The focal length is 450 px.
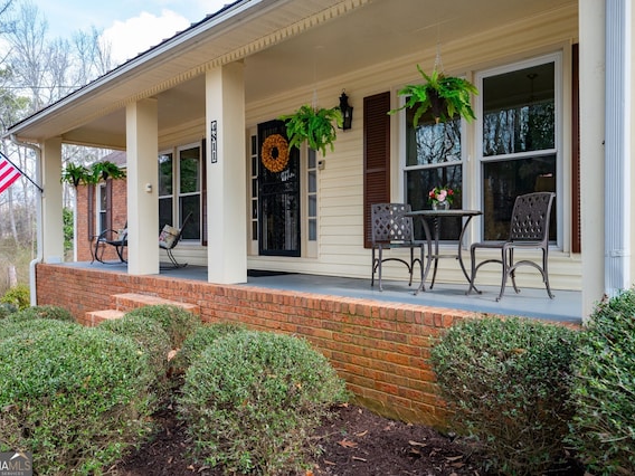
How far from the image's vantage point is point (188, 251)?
8170 millimetres

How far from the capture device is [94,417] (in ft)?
6.82

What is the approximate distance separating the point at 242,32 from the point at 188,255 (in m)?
5.00

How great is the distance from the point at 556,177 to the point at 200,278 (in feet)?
12.5

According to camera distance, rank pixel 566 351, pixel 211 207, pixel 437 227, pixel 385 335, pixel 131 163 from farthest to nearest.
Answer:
pixel 131 163 > pixel 211 207 > pixel 437 227 > pixel 385 335 > pixel 566 351

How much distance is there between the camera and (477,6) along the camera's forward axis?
3.85m

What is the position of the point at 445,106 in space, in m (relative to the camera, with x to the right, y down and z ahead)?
(1.07, -1.10, 3.75)

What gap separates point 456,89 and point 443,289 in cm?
170

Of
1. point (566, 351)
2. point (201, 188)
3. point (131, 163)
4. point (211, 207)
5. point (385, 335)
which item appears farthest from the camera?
point (201, 188)

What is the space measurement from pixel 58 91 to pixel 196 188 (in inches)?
599

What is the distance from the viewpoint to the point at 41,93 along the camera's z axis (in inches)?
747

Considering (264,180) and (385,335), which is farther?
(264,180)

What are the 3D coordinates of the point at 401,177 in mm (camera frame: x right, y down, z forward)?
(948, -684, 5029)

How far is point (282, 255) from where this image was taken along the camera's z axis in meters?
6.37

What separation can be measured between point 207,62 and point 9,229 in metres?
17.0

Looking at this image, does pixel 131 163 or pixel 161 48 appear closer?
pixel 161 48

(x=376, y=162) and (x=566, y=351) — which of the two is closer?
(x=566, y=351)

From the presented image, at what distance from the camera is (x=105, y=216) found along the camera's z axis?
1219 cm

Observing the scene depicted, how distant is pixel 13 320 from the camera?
14.2 feet

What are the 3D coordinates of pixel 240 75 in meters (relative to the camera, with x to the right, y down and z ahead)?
(-0.79, -1.68, 4.62)

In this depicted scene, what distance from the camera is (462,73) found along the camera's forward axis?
4496mm

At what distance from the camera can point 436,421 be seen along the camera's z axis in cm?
271

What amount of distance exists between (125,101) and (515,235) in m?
5.01
